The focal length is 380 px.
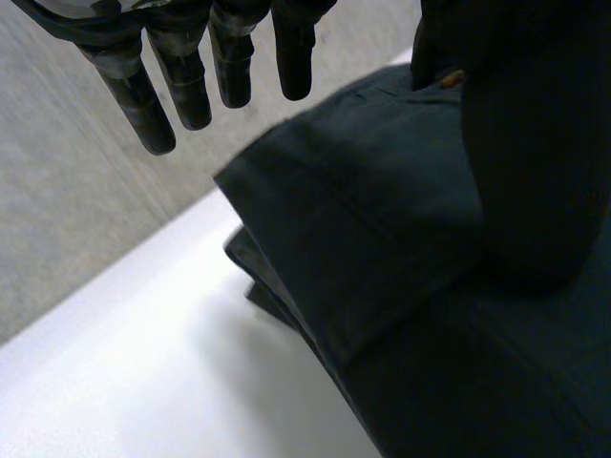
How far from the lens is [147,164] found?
529 millimetres

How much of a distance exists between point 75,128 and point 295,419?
44.7cm

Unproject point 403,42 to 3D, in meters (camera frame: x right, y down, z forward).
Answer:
(0.204, -0.400, 0.783)

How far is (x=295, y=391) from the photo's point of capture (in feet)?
0.882

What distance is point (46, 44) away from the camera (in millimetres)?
448

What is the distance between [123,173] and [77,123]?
0.264 feet

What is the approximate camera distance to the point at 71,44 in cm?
46.2

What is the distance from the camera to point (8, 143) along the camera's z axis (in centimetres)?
43.9

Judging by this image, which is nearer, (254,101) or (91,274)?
(91,274)

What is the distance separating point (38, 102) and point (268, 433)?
0.465 m

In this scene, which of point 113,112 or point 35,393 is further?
point 113,112

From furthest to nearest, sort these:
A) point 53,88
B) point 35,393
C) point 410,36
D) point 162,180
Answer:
point 410,36, point 162,180, point 53,88, point 35,393

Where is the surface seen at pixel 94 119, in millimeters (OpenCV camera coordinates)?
(-277, -147, 485)

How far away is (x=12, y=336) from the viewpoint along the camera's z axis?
1.512 ft

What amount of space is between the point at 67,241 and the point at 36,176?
8.9cm

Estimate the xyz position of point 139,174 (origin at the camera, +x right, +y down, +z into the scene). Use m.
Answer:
(-0.234, -0.082, 0.525)

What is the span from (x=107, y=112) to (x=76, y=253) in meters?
0.192

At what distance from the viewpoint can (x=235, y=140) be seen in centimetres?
59.9

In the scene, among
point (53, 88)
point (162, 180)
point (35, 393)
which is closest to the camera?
point (35, 393)

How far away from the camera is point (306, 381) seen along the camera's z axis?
10.75 inches

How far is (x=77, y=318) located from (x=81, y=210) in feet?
0.467

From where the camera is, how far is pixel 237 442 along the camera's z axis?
251 mm

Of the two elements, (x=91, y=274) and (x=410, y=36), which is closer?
(x=91, y=274)
